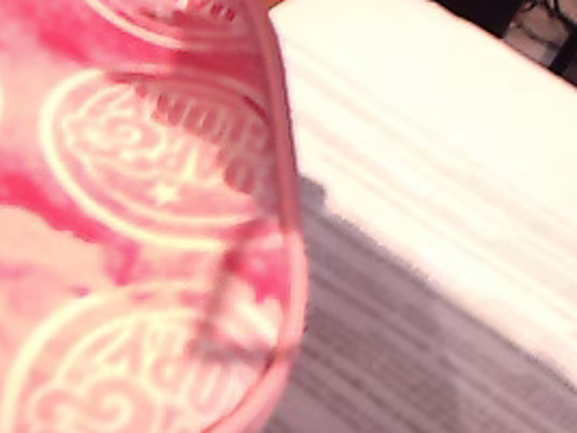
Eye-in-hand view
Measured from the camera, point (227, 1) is 9.2 inches away.
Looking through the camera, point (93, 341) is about 5.8 inches away.
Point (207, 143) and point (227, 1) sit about 2.2 inches from each other.
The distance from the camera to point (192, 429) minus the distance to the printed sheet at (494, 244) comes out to -8.7 inches.
